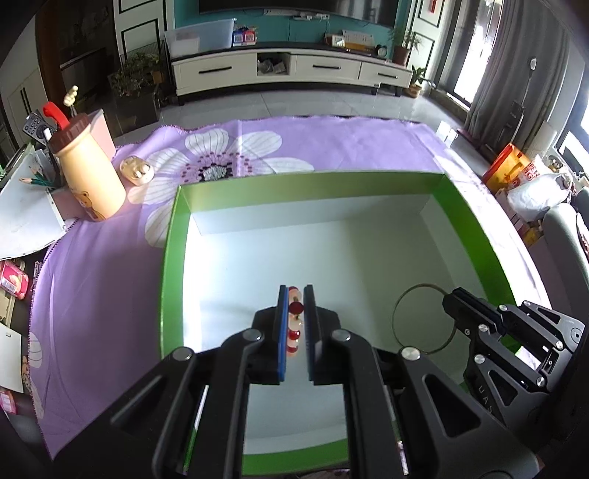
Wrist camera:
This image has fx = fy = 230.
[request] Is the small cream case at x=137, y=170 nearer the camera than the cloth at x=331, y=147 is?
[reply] yes
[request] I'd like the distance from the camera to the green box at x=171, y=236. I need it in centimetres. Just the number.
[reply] 14.4
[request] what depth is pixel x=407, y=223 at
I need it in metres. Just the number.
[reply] 0.258
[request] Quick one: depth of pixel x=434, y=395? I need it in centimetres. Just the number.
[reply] 4.4
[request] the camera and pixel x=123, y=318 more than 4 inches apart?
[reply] yes
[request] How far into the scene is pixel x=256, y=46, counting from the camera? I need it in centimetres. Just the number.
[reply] 121.7
